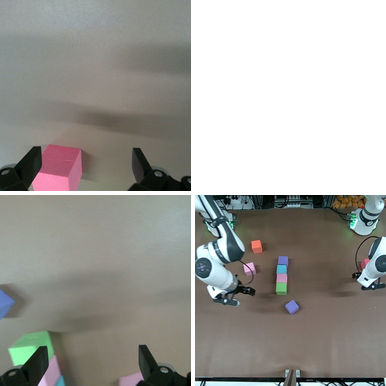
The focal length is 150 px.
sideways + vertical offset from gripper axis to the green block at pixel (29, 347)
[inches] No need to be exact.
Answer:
5 left; 2 down
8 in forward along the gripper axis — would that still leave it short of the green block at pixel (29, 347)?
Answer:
Nope.
